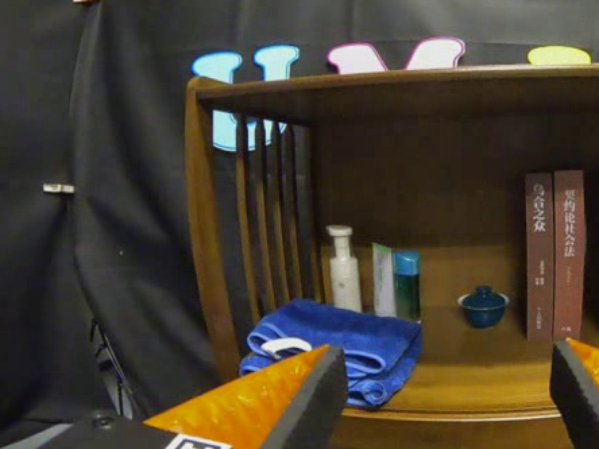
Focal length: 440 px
### Does pixel 343,436 appear deeper in the image than pixel 482,73?
(A) Yes
(B) No
(A)

### Tell me how far into the scene pixel 283,7 sits, measured from the camera.
(A) 232.7 cm
(B) 111.9 cm
(C) 53.8 cm
(D) 25.9 cm
(B)

### Pixel 234,189 is further than pixel 543,135 by how much?
(A) 53.3 cm
(B) 15.9 cm
(C) 8.7 cm
(D) 29.1 cm
(A)

### what depth is pixel 184,33 at
(A) 120.7 cm
(B) 171.1 cm
(A)

### How much is the distance from pixel 543,135 to pixel 343,436?
(A) 24.1 cm
(B) 15.5 cm
(C) 37.7 cm
(D) 58.9 cm
(D)

